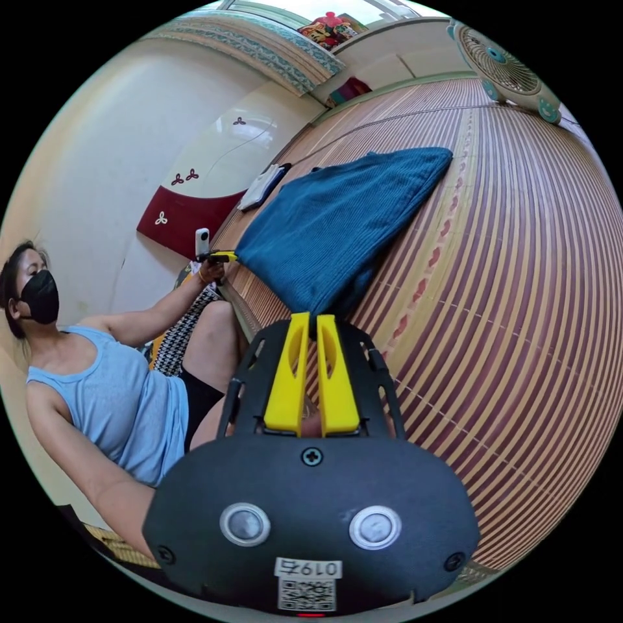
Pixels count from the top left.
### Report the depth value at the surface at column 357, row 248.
~12.8 inches

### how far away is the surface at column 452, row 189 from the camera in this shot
~9.5 inches

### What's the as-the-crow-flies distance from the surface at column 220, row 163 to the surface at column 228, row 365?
~87.8 inches

